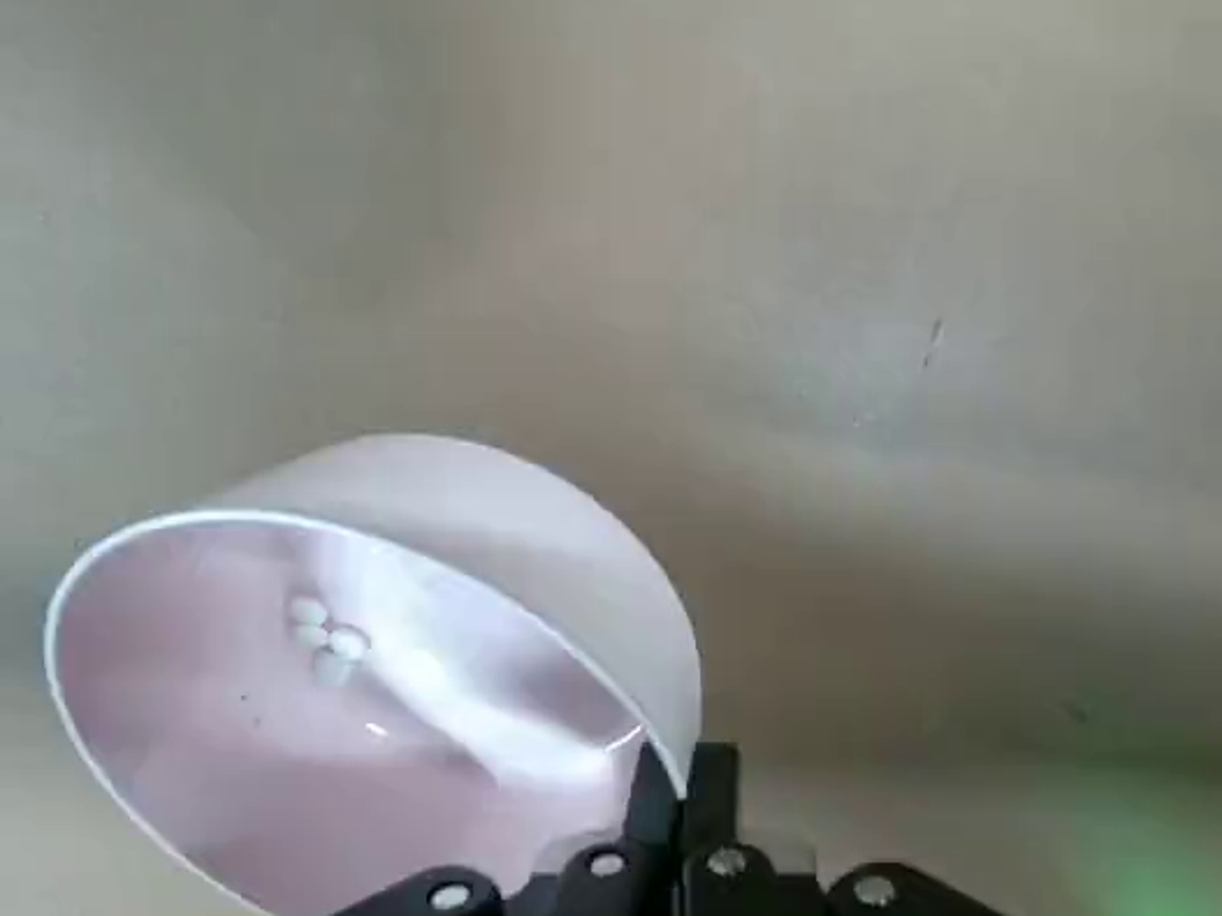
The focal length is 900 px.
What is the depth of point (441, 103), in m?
0.24
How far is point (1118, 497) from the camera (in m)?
0.34
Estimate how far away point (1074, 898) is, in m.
0.47
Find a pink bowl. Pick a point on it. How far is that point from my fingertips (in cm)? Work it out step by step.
Where the fingertips would meet: pixel (695, 782), depth ≈ 15.6 cm
Pink bowl: pixel (307, 775), depth ≈ 17.7 cm
Forward = object depth - fingertip depth = 17.7 - 15.6 = 2.1 cm
Right of the fingertips ≈ -7.8 cm
Down from the fingertips ≈ 0.7 cm
Distance = √(forward² + right² + down²) = √(2.1² + (-7.8)² + 0.7²) = 8.1 cm
